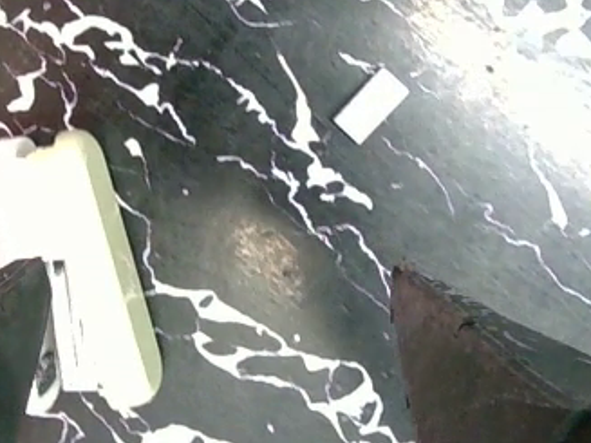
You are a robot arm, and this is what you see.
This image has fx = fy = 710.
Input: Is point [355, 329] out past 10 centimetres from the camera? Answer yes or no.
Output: Yes
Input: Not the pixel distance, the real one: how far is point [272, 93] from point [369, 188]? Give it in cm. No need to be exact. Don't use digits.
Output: Five centimetres
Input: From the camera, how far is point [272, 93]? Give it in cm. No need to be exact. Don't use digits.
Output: Twenty-six centimetres
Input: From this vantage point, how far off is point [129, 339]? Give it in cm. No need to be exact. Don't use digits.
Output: Twenty-five centimetres
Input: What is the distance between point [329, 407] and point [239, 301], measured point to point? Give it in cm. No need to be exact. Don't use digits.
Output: Six centimetres
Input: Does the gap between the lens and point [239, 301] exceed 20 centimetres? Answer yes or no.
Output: Yes
